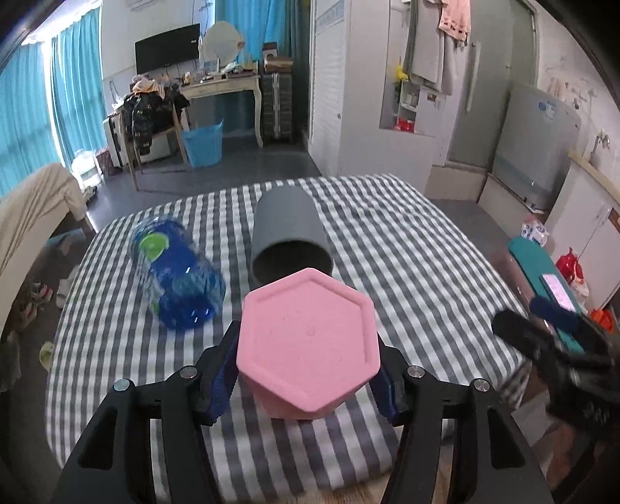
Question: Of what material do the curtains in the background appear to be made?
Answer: The curtains appear to be made of fabric.

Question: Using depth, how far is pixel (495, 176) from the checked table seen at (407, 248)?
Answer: 1657 millimetres

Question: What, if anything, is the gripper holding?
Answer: A pink object with a hexagonal end

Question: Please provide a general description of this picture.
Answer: The picture shows a black gripper holding a pink hexagonal object above a table with a black-and-white checked cloth, on which a blue translucent object and a grey cylindrical object lie, with a furnished room behind.

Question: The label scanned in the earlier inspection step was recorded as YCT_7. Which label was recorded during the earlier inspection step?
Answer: The recorded label was YCT_7.

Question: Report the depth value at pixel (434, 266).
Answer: 258 millimetres

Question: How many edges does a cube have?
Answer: Twelve edges

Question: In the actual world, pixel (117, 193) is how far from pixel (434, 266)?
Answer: 2239 millimetres

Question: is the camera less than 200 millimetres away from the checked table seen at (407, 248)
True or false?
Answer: False

